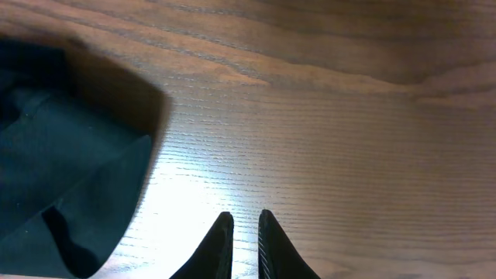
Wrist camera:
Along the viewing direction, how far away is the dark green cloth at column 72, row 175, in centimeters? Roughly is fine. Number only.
19
